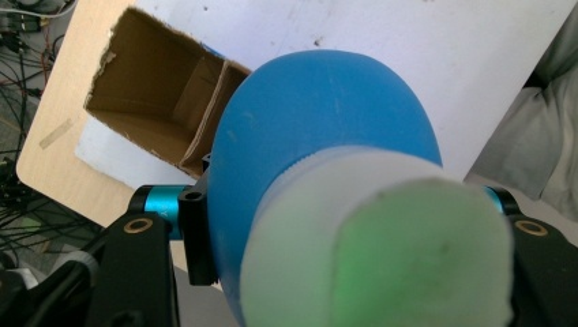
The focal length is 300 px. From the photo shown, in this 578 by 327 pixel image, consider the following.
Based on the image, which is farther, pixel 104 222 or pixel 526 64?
pixel 104 222

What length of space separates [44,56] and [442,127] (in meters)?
1.379

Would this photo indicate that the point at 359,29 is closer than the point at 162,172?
Yes

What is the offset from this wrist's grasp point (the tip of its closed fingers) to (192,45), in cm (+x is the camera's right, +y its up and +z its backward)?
(-10.6, 12.0, -18.2)

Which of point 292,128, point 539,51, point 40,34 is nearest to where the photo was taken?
point 292,128

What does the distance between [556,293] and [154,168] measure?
439mm

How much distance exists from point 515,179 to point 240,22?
527mm

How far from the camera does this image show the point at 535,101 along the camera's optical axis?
0.520 m

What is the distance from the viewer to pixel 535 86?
0.567 meters

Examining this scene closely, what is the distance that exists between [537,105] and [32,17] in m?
1.550

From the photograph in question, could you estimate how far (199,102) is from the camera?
0.405 m

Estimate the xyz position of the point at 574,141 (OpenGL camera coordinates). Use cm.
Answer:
(46.1, 3.7, -47.5)

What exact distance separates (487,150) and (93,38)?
65.4 centimetres

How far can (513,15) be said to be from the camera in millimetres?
364

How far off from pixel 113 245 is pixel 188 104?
35.8 cm

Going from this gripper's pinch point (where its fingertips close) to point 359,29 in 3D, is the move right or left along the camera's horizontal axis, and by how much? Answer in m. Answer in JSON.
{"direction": "right", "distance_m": 0.080}

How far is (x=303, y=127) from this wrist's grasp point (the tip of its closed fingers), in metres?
0.028

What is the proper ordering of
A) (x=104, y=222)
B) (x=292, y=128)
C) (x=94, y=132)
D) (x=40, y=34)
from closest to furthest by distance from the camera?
1. (x=292, y=128)
2. (x=94, y=132)
3. (x=104, y=222)
4. (x=40, y=34)

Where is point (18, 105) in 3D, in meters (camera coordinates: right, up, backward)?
(-1.072, 0.230, -1.163)

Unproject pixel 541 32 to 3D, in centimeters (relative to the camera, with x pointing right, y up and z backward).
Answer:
(31.3, 16.3, -36.5)

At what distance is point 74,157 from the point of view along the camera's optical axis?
17.51 inches

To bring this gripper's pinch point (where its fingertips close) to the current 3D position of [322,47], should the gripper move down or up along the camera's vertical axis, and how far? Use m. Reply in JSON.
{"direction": "up", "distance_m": 0.155}

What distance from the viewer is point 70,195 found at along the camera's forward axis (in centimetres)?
45.3

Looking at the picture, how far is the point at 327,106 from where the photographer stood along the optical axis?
8.9cm

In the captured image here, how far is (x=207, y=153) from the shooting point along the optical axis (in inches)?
10.33

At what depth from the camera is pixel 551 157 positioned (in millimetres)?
484

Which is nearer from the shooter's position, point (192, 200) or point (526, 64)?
point (192, 200)
